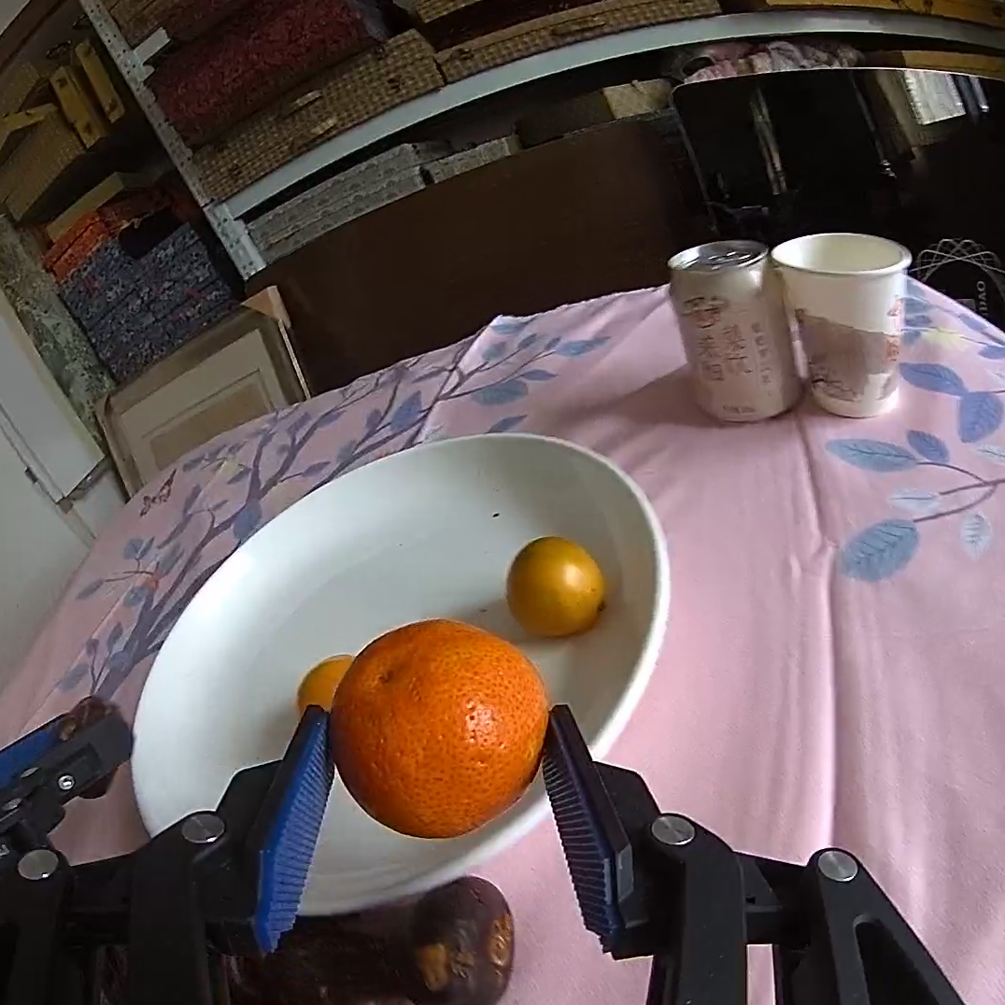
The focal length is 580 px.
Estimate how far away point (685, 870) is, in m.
0.064
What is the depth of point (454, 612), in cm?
25.9
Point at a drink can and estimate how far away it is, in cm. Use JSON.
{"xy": [733, 324], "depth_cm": 23.6}
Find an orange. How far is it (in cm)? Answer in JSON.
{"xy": [443, 707], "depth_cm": 10.2}
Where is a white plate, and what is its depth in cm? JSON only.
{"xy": [417, 534], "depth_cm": 31.4}
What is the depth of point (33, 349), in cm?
116.7
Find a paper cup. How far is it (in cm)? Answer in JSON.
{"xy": [842, 281], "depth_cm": 18.3}
